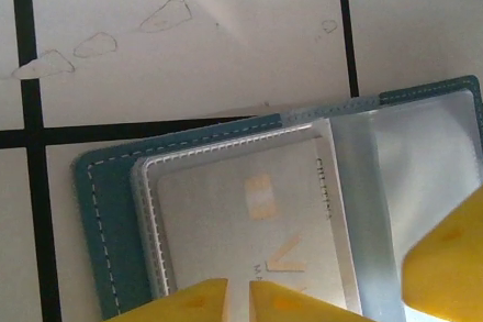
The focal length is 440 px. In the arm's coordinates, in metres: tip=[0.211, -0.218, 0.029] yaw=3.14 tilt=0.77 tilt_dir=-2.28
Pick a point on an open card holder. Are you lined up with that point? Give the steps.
Open card holder: at (109, 239)
Spot straight below the gripper: (193, 282)
Offset right in the image ≈ -0.022 m
Offset up in the image ≈ 0.013 m
Image right, in the arm's axes = (cos(yaw), sin(yaw)) = (cos(3.14), sin(3.14)) = (-1.000, 0.002)
Image up, in the arm's axes = (-sin(yaw), cos(yaw)) = (-0.002, -1.000)
Move = offset right × image right + offset up × image up = -0.022 × (-1.000, 0.002) + 0.013 × (-0.002, -1.000) = (0.022, -0.013) m
Target = tip + move = (0.211, -0.218) + (0.022, -0.013) = (0.233, -0.231) m
Distance to move = √(0.022² + (-0.013)²) = 0.026 m
Lined up (within 0.02 m)? 0.026 ≥ 0.02, so no
